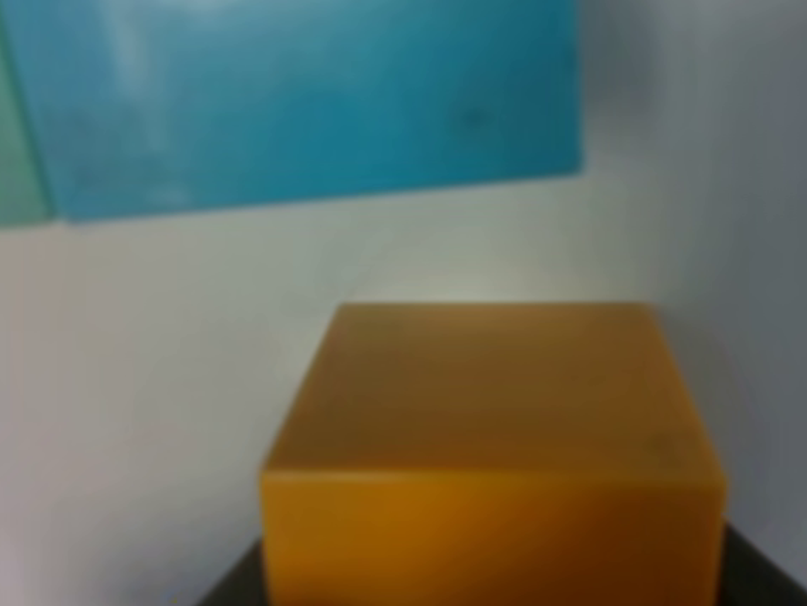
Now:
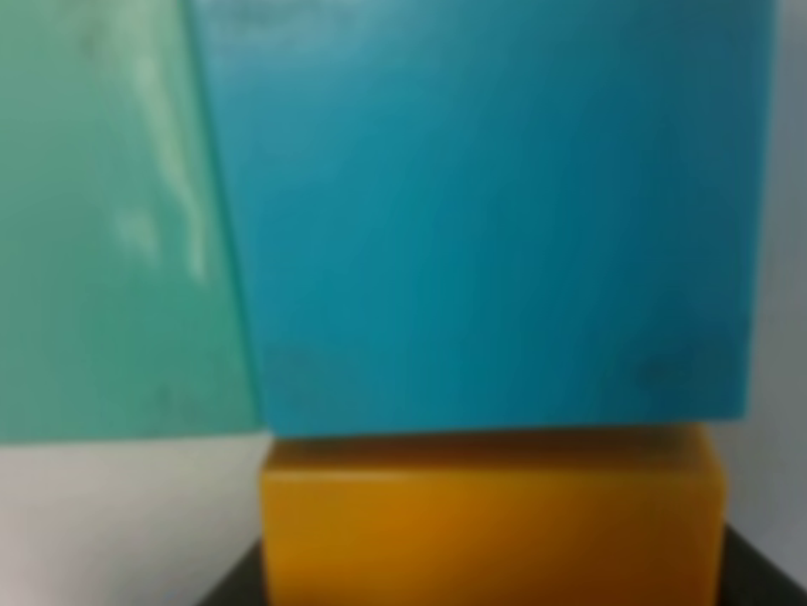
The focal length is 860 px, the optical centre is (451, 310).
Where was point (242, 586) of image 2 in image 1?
on the gripper
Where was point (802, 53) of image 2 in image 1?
out of view
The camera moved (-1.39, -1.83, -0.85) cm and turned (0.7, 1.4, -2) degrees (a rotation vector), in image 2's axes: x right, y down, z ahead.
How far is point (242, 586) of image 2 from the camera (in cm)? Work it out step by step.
In image 1: it moves with the camera, so can't triangulate
Estimated depth ≈ 10.4 cm
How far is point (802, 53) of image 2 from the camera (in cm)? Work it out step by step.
In image 1: out of view, so can't triangulate
Estimated depth ≈ 9.8 cm
